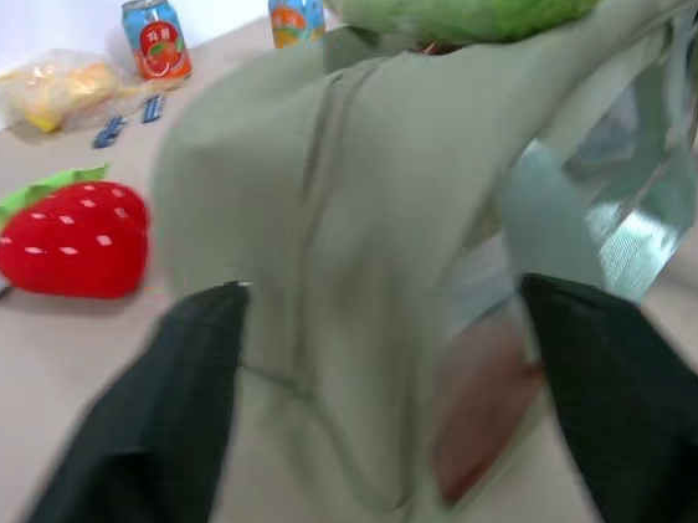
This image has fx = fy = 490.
Which one is closer to the lens, pixel column 643, row 19 or pixel column 570, row 287, in this image?
Pixel column 570, row 287.
Which is more close to camera, pixel column 588, row 337 or pixel column 313, row 384?
Pixel column 588, row 337.
Depth estimate for pixel column 258, row 124, please. Round it.
~12 cm.
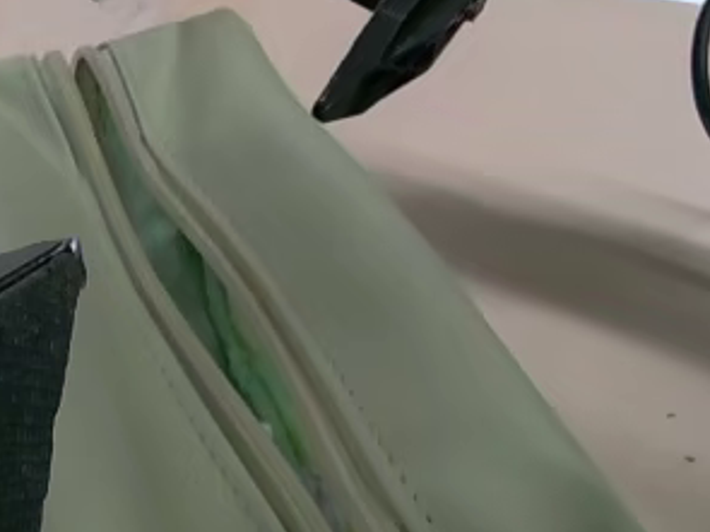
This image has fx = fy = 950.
Which one is closer to the lens, pixel column 405, row 32 or pixel column 549, row 263, in this image?
Pixel column 405, row 32.
Depth estimate for pixel column 639, row 367, please. Round it.
~36 cm.
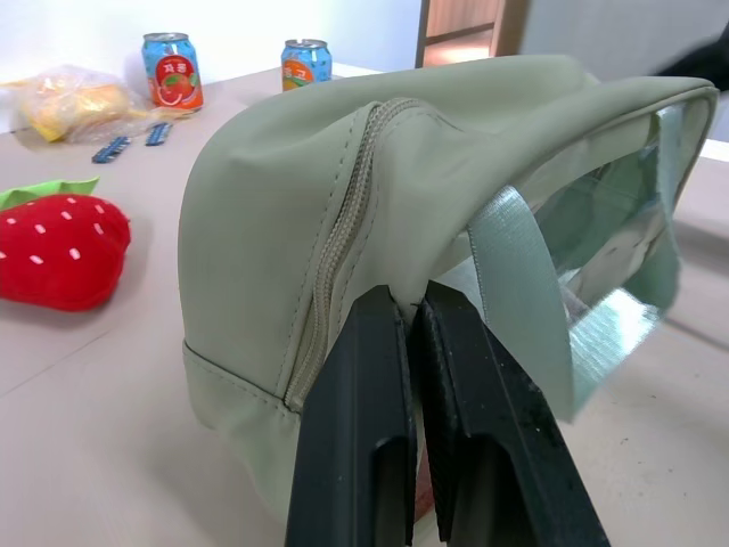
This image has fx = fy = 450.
Which one is closer to the lens, pixel column 327, row 67 or pixel column 21, row 248, in this image?
Pixel column 21, row 248.
Depth estimate for pixel column 68, row 270, please. Round it.
~24 cm.
